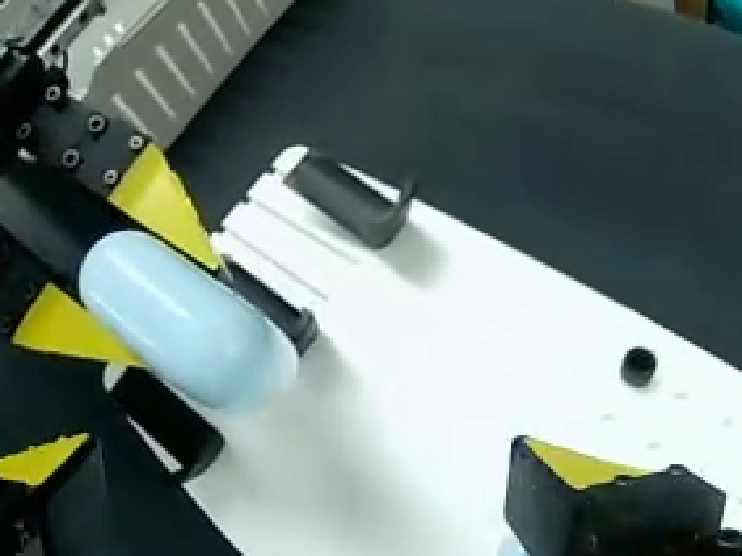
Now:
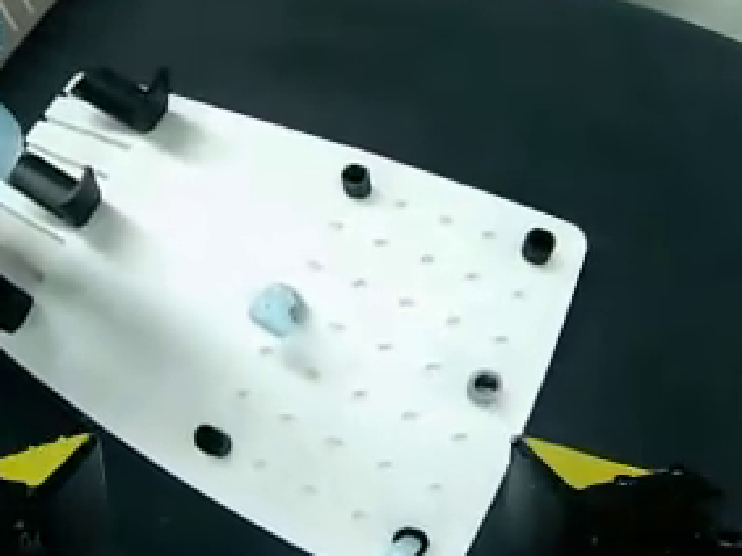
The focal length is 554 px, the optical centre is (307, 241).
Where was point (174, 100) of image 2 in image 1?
[414, 209]
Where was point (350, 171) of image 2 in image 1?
[634, 355]
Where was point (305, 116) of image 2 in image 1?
[565, 247]
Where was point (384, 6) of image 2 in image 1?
[660, 98]
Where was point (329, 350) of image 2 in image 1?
out of view
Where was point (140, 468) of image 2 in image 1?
out of view
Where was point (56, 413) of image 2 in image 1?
out of view
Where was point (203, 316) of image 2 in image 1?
[430, 507]
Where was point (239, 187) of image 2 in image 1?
[491, 344]
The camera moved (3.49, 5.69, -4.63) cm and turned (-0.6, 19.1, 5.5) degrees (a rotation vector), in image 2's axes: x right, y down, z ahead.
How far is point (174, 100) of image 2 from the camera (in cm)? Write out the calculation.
In image 1: (414, 209)
Lens distortion: small
Corrected for the turn = (414, 209) rotated by (0.6, -19.1, -5.5) degrees = (224, 202)
Shift in y = 202 - 100 = 102 px
Pixels from centre = 202 - 241 = -39 px
Depth = (focal length * move down - pixels from centre * move ahead) / shift = (554 * 5.69 - (-39) * (-4.63)) / 102 = (3152.26 - 180.57) / 102 = 2971.69 / 102 = 29.1 cm
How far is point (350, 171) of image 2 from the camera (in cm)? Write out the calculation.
In image 1: (634, 355)
Lens distortion: too large to triangulate
Depth: about 23.1 cm
